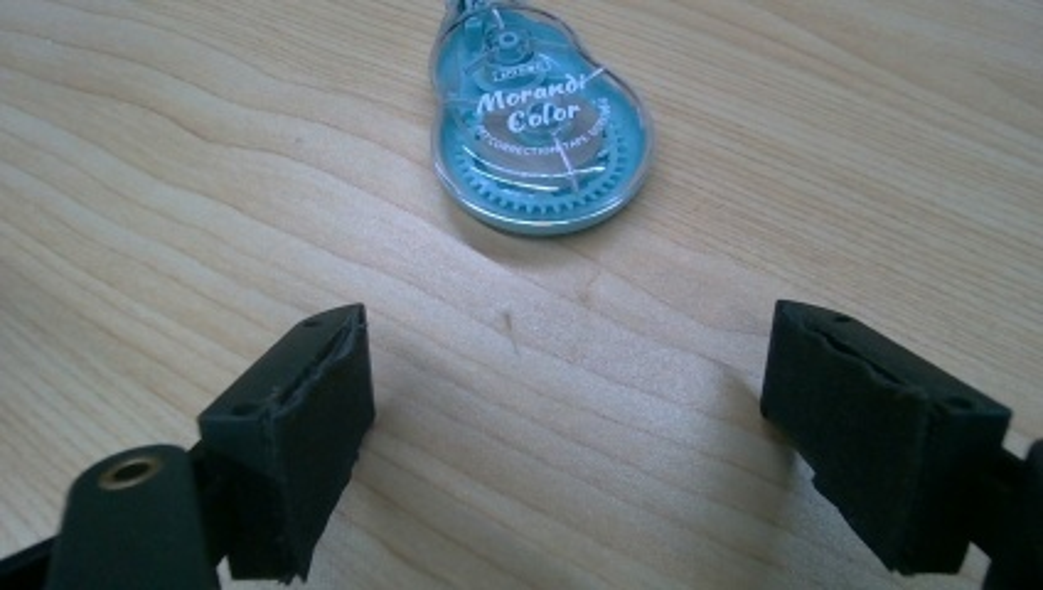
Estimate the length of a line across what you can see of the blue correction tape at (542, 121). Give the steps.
True size ≈ 5.0 cm
Edge pixels: (436, 118), (645, 118)
Apparent size = 645 − 436 = 209 px
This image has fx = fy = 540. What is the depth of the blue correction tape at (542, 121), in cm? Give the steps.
Distance = focal length × true size ÷ apparent size = 540 × 5.0 ÷ 209 = 12.9 cm
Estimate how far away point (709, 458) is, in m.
0.099
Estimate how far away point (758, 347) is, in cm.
11.0
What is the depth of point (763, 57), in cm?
15.5
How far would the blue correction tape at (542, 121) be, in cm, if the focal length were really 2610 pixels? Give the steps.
Distance = focal length × true size ÷ apparent size = 2610 × 5.0 ÷ 209 = 62.4 cm
